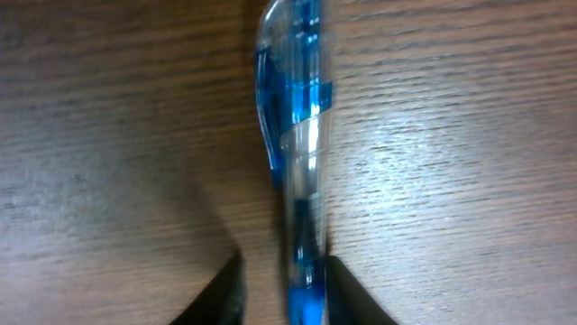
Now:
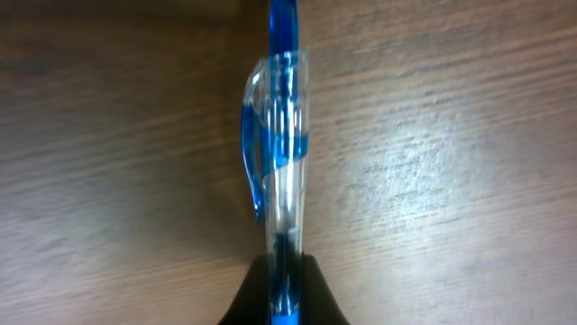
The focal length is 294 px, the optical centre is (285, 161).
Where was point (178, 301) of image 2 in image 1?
[158, 272]
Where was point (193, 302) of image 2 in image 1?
[175, 274]
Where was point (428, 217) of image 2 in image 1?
[453, 193]
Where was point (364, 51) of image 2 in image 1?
out of view
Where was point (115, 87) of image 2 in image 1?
out of view
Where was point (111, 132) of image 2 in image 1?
[88, 46]
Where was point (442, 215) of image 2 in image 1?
[468, 192]
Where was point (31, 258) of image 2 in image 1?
out of view
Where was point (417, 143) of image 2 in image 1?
[459, 103]
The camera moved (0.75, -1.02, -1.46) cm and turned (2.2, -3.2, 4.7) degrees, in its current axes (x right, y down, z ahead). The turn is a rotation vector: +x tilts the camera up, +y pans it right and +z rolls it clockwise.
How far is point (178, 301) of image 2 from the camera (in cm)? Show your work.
Match in image 1: (158, 272)
Lens distortion: small
Corrected for the turn = (158, 272) rotated by (-2.2, 3.2, -4.7) degrees = (185, 292)
Parallax in y = 292 − 301 = -9 px, too small to triangulate
Depth ≈ 10.9 cm
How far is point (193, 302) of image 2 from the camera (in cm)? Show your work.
Match in image 1: (175, 274)
Lens distortion: small
Corrected for the turn = (175, 274) rotated by (-2.2, 3.2, -4.7) degrees = (202, 293)
Parallax in x = 202 − 193 = 9 px, too small to triangulate
Depth ≈ 11.0 cm
